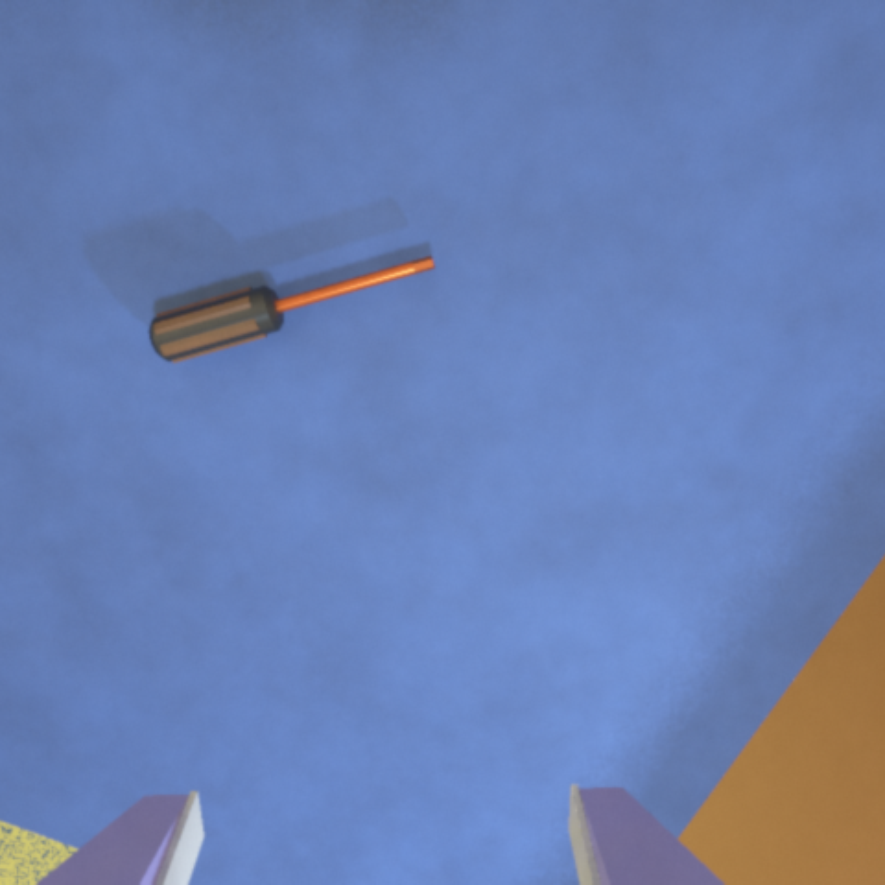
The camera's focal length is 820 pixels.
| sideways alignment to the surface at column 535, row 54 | right 56 millimeters |
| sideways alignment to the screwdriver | left 80 millimeters |
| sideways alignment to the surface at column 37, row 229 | left 190 millimeters |
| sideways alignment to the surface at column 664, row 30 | right 115 millimeters |
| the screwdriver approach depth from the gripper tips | 302 millimeters |
